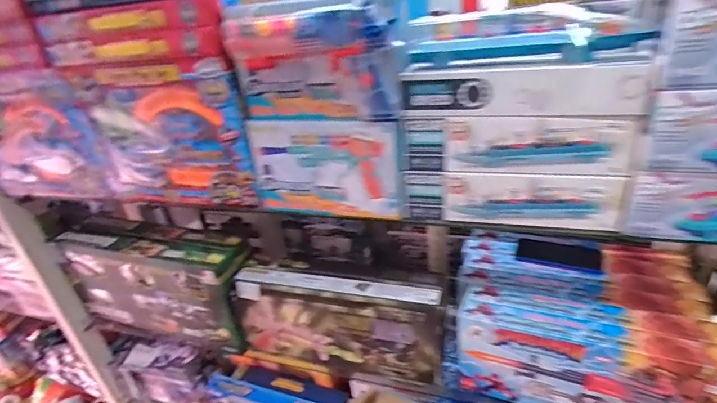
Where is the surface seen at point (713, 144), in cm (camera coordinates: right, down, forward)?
(39.5, -6.3, 45.0)

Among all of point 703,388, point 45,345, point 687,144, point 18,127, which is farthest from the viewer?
point 45,345

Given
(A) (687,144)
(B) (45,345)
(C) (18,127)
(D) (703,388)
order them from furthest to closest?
(B) (45,345) → (C) (18,127) → (D) (703,388) → (A) (687,144)

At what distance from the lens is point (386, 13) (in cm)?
49.8

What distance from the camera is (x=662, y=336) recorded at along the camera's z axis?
2.046ft

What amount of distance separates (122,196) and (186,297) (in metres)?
0.270

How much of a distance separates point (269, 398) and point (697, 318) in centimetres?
92.8

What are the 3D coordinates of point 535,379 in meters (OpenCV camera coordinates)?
(0.314, 0.315, 0.720)

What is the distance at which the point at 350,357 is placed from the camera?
839 mm

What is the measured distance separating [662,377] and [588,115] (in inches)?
16.88

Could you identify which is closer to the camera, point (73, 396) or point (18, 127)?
point (18, 127)

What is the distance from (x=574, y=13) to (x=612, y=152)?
17.7cm

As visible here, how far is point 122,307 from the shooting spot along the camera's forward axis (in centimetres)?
101.6

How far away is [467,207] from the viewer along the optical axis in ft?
1.970

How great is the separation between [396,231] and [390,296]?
316 mm

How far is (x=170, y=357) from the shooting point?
1150 mm

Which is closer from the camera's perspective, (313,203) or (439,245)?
(313,203)

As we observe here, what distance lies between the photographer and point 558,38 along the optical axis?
1.622 ft

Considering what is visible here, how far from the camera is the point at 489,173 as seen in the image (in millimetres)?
568

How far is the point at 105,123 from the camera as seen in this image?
2.372 feet

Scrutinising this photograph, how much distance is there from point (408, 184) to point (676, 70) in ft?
1.116

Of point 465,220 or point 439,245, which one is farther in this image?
point 439,245

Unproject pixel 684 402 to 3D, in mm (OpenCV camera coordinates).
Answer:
(501, 309, 623)
